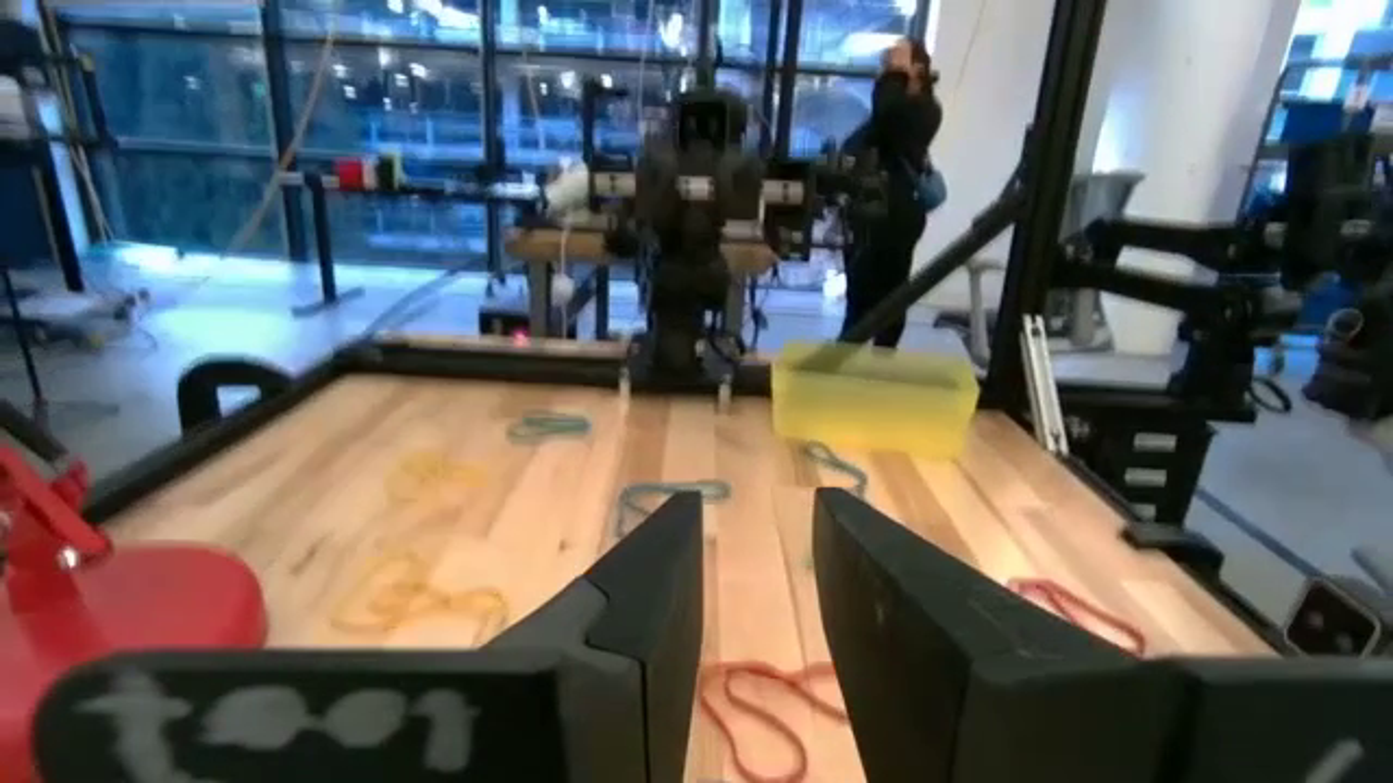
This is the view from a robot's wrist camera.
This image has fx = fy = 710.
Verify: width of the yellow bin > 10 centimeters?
yep
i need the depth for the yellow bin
63.8 centimeters
